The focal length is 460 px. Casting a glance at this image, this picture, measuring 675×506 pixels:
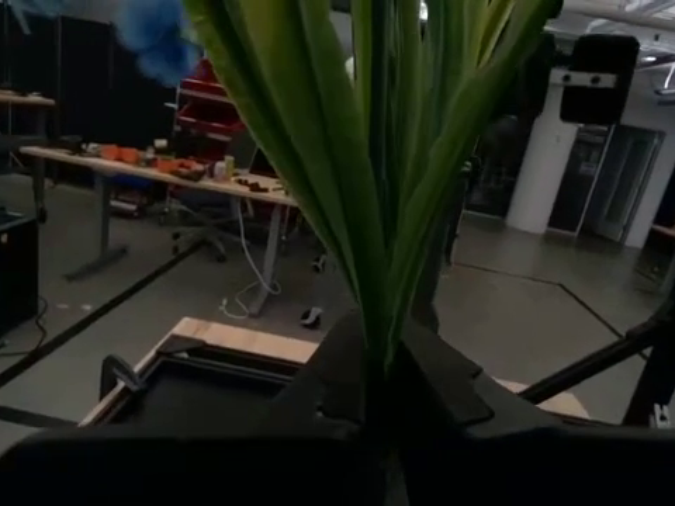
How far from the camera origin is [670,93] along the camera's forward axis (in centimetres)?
524.1

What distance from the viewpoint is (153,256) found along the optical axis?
3658 mm

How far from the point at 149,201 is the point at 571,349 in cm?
419.5

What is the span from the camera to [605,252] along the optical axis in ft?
19.799

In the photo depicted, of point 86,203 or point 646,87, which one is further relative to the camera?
point 646,87

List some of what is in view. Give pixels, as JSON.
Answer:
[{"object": "green stalks", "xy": [378, 211]}]

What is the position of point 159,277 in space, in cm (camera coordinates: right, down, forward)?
(-128.2, 17.8, 327.8)

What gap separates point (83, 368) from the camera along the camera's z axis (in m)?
2.114

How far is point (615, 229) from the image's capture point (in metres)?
5.955

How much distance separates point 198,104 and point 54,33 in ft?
5.149

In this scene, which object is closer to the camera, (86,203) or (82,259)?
(82,259)

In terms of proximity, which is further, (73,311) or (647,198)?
(647,198)

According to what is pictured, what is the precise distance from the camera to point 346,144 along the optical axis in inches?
3.18

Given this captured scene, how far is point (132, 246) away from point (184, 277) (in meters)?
0.741

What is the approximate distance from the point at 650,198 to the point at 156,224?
5.857 meters

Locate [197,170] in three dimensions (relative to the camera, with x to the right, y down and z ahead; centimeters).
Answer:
(-90.3, -53.0, 294.4)

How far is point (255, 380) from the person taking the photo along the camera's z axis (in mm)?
705

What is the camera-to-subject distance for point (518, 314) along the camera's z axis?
12.618 feet
